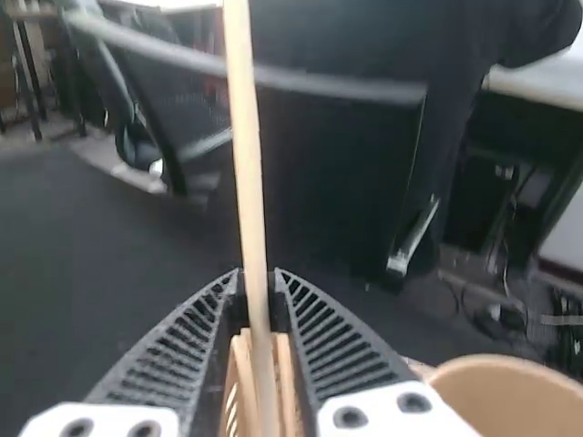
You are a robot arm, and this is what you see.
Q: Does the camera see the point at [557, 258] at a greater distance than the point at [257, 290]? Reply YES or NO.
A: YES
Q: Distance of the point at [578, 144] from the lens in m? Round it.
A: 1.5
Q: depth from camera for the point at [29, 14]
Give it in m. Round it.
A: 1.6
